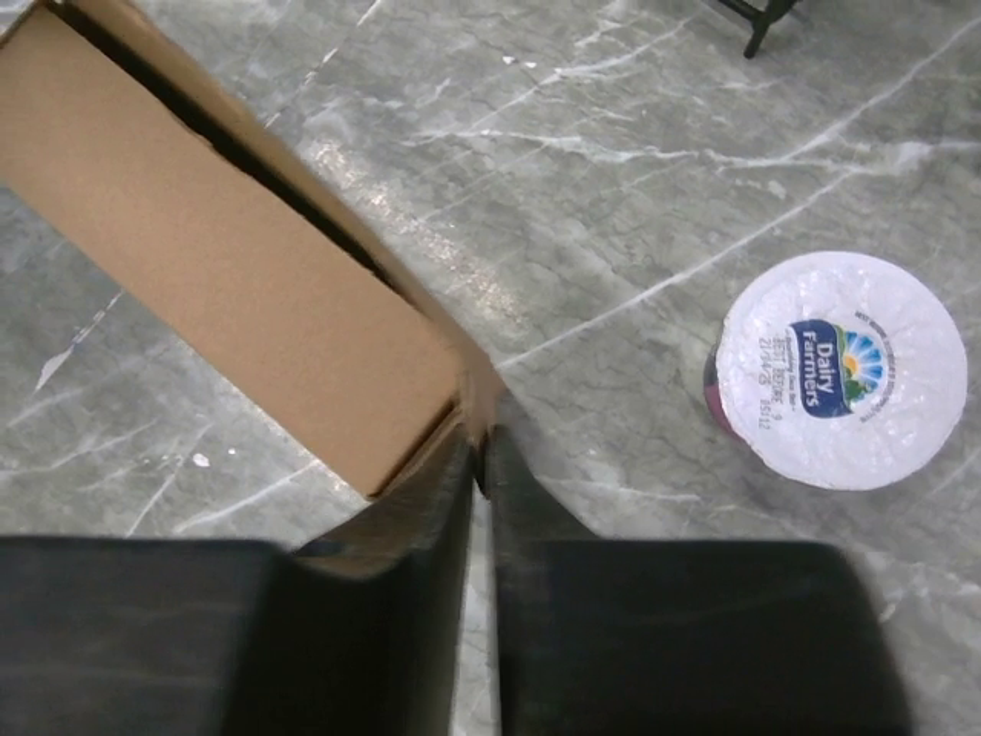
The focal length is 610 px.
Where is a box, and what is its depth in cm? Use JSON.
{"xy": [127, 146], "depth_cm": 17.3}
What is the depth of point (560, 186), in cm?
26.4
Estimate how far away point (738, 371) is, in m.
0.185
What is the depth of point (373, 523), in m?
0.086
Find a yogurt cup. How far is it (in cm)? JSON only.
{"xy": [843, 359], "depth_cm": 18.4}
